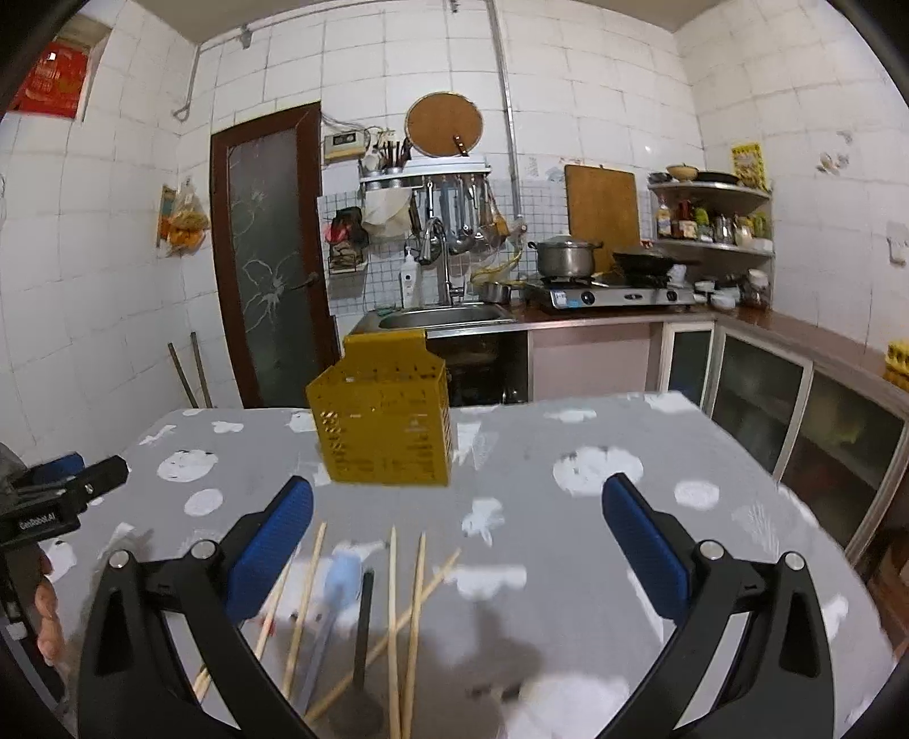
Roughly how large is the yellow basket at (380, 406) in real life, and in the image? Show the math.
Physical size ≈ 18.1 cm
Opposite edges: (372, 333), (383, 483)
Apparent size = √((383 − 372)² + (483 − 333)²) = 150 px
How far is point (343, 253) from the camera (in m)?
1.38
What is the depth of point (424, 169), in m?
1.38
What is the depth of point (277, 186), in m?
1.39
